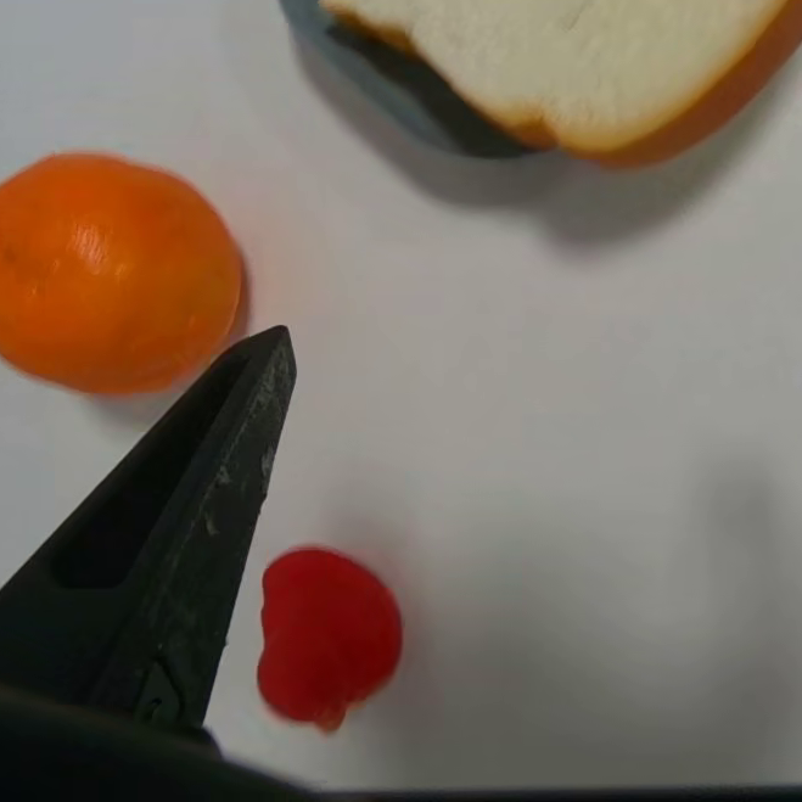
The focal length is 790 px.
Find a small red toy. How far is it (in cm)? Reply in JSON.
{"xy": [327, 638], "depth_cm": 22.6}
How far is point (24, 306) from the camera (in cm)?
21.0
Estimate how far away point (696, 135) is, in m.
0.182
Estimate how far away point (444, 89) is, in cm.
22.8
